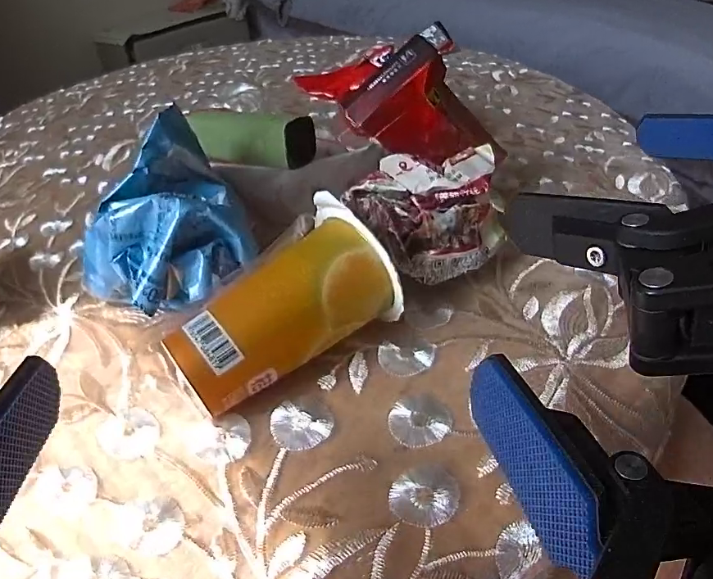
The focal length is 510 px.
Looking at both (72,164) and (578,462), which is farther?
(72,164)

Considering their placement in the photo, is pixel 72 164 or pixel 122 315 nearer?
pixel 122 315

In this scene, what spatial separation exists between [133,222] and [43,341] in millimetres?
86

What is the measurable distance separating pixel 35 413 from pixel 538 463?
103mm

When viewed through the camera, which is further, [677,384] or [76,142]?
[76,142]

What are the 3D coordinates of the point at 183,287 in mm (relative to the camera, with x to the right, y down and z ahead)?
(-73, 0, 204)

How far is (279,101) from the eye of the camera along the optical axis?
1.490ft

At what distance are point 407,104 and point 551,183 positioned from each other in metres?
0.135

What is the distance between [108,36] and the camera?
1480 mm

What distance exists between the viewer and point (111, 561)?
13.8 centimetres

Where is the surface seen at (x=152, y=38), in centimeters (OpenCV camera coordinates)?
(-64.1, -81.1, 139.2)

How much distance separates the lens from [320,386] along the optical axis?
0.660 ft

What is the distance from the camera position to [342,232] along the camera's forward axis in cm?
19.3

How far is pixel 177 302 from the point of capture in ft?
0.669

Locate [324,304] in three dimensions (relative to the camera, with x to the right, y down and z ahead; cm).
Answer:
(-1.2, 0.5, 18.6)

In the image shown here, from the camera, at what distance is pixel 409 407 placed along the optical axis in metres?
0.192

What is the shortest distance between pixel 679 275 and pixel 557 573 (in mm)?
104

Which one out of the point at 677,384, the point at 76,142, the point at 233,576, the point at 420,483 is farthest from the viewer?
the point at 76,142

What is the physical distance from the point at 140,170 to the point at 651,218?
193 millimetres

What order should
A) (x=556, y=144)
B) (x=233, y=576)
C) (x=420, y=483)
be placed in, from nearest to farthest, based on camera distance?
(x=233, y=576) → (x=420, y=483) → (x=556, y=144)

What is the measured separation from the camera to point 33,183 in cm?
35.6

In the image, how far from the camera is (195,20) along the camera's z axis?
147.9 cm

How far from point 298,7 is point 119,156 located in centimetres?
131.9
